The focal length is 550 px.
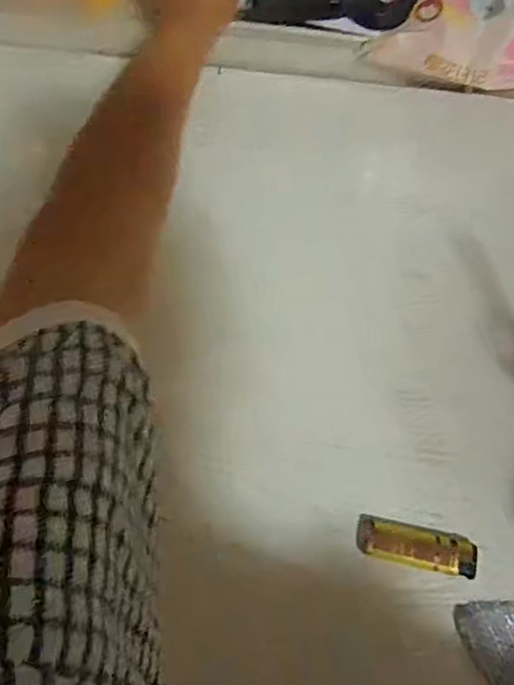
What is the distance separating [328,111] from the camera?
55.4cm

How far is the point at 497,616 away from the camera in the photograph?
1.329ft

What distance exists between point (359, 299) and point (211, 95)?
0.794ft

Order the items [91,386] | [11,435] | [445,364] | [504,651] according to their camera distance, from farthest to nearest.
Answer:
[445,364] → [504,651] → [91,386] → [11,435]

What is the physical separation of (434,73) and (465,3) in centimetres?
6.0

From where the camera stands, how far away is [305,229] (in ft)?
1.706

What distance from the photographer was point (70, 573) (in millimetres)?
176

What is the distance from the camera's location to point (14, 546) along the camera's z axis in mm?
170

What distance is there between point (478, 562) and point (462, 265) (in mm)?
240

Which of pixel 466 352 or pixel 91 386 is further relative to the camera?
pixel 466 352

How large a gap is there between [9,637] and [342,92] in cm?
54.5

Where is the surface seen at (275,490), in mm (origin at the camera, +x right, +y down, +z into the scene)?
(15, 114, 443)

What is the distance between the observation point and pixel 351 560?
42.6 cm

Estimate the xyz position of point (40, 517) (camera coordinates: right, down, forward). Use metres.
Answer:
(-0.067, 0.054, 0.178)

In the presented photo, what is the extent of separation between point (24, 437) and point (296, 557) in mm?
297

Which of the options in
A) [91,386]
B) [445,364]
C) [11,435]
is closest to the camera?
[11,435]

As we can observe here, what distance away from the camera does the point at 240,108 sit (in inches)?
20.84

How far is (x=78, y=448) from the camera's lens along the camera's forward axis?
195mm

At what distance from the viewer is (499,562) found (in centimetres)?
41.7

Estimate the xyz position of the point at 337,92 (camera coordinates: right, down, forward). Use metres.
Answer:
(0.084, -0.261, 0.552)

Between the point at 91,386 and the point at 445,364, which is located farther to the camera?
the point at 445,364

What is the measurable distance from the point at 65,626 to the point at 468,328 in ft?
1.290

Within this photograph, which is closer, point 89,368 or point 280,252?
point 89,368
